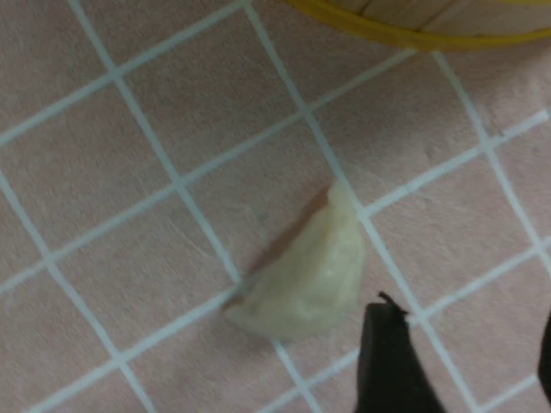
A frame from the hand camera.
**Question:** What's the camera depth reading for the point at (470, 312) in centimeters? No need to be exact.
**Answer:** 17 cm

**Question:** Does the gap between the lens and the point at (56, 388) exceed 8 cm? (Y/N)
**Answer:** Y

**Question:** Estimate the distance that separates the point at (119, 27) and the point at (453, 348). Measure in centimeters. No need to be exact.
**Answer:** 15 cm

**Question:** How far is the point at (300, 137) from me, looking through this camera in centimeters? No need to be exact.
**Answer:** 17 cm

**Question:** Report the depth value at the point at (453, 348). Measure in centimeters. No need to be exact.
**Answer:** 18 cm

**Question:** Please estimate how far the point at (56, 388) lies from the point at (162, 235). Measure in centimeters. No need to be exact.
**Answer:** 6 cm

**Question:** Find the depth of the point at (162, 235). Measure in centimeters. No need to be exact.
**Answer:** 17 cm

